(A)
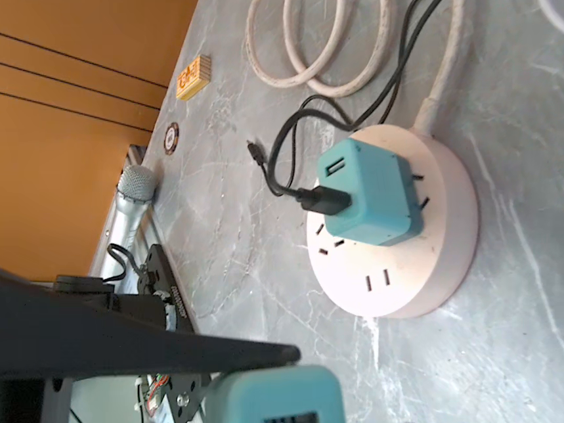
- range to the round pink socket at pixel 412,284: 220 millimeters
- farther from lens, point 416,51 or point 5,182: point 5,182
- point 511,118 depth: 219 millimeters
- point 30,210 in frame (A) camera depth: 685 millimeters
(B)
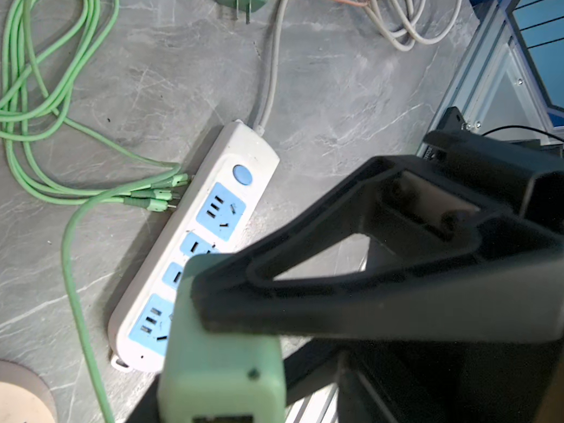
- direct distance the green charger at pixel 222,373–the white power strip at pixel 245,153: 236 millimeters
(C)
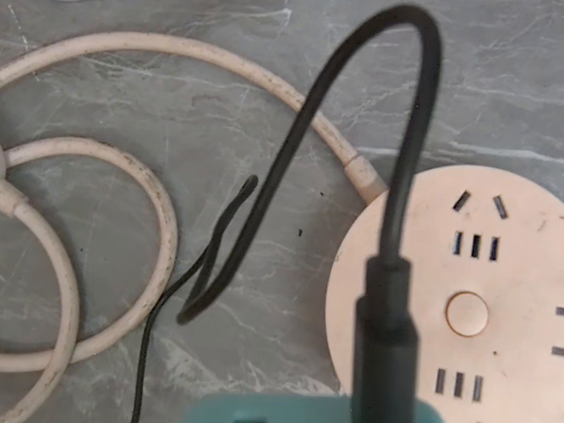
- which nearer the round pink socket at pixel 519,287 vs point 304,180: the round pink socket at pixel 519,287
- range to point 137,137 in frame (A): 691 millimeters
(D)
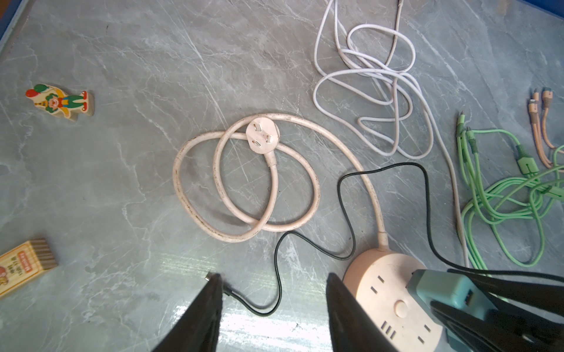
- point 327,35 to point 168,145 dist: 250 millimeters
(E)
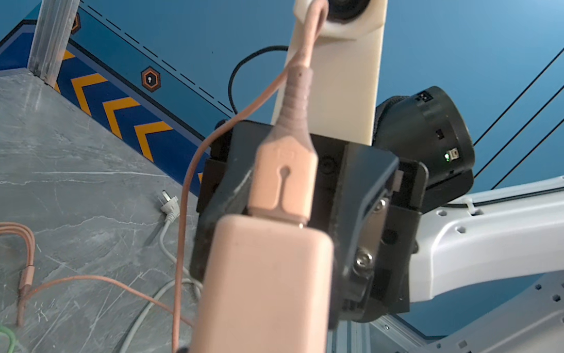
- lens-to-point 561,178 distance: 306 millimeters
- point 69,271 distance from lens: 399 millimeters
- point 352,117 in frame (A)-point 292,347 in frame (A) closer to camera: point 292,347 in frame (A)
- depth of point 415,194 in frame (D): 257 millimeters
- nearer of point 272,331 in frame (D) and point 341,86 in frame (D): point 272,331 in frame (D)
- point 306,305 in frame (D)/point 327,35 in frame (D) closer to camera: point 306,305 in frame (D)
